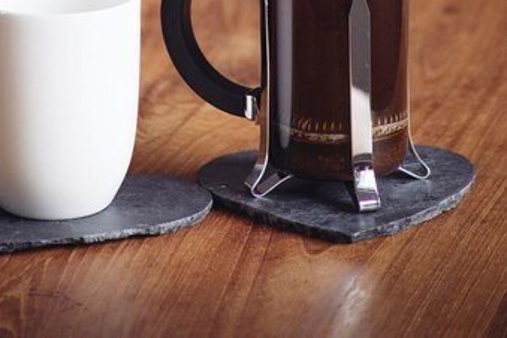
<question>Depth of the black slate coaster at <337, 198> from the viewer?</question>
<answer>Around 112.4cm</answer>
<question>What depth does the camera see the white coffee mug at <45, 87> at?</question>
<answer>Around 108.0cm</answer>
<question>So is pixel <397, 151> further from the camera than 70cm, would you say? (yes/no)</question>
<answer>Yes</answer>
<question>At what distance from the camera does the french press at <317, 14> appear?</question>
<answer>Around 110.6cm</answer>
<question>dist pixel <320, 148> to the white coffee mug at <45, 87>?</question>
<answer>Around 13.0cm</answer>
